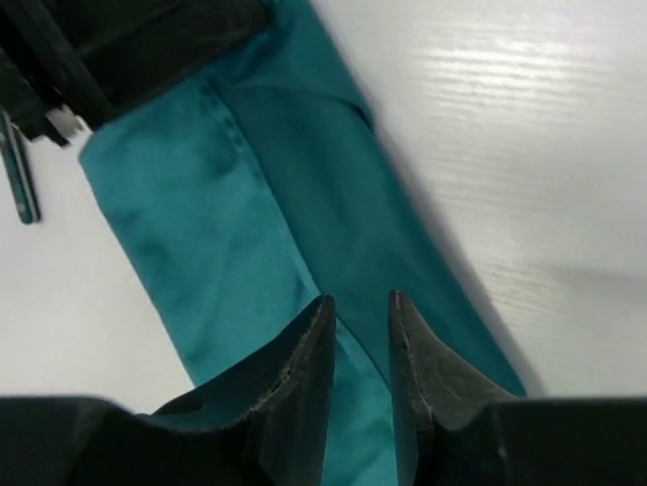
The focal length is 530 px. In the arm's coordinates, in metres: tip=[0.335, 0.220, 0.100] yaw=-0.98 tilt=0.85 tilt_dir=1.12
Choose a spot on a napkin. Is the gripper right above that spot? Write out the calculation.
Napkin: pixel (256, 209)
Going straight down, the gripper lands at: (457, 258)
Error right in the image ≈ -0.095 m
Error up in the image ≈ 0.017 m
Image right, in the arm's axes = (cos(yaw), sin(yaw)) = (cos(-0.98), sin(-0.98)) = (0.557, -0.830)
Image up, in the arm's axes = (-sin(yaw), cos(yaw)) = (0.830, 0.557)
Move = error right · image right + error up · image up = -0.095 · (0.557, -0.830) + 0.017 · (0.830, 0.557) = (-0.039, 0.088) m
New position = tip + move = (0.335, 0.220) + (-0.039, 0.088) = (0.296, 0.308) m
Length of the move = √((-0.039)² + 0.088²) = 0.096 m
Lined up (within 0.02 m)? 0.096 ≥ 0.02, so no
